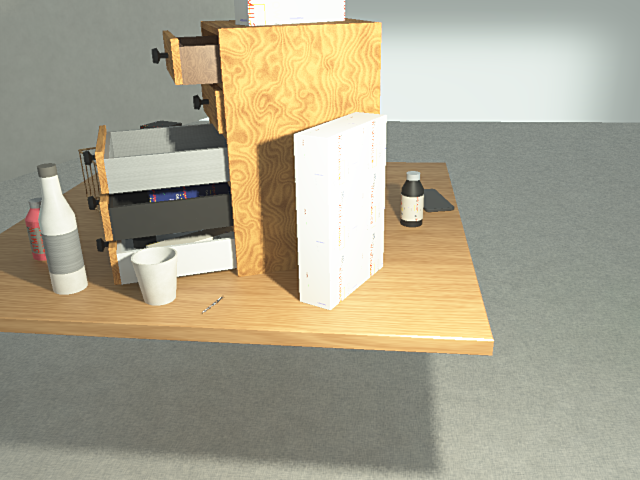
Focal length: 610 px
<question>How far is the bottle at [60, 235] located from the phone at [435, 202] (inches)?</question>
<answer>The phone at [435, 202] lies at a distance from the bottle at [60, 235] of about 33.7in.</answer>
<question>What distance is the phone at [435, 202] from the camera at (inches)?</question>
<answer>The scene depth at the phone at [435, 202] is 58.4in.</answer>
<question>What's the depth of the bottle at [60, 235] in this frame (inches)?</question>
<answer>The range from the camera to the bottle at [60, 235] is 41.3in.</answer>
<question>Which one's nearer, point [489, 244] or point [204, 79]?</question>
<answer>Weighing point [489, 244] against point [204, 79] for camera distance, the nearer is point [204, 79].</answer>
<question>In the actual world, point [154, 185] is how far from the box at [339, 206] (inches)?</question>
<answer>Going straight from point [154, 185] to the box at [339, 206] covers 13.0in.</answer>
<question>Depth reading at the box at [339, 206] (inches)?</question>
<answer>The scene depth at the box at [339, 206] is 38.4in.</answer>
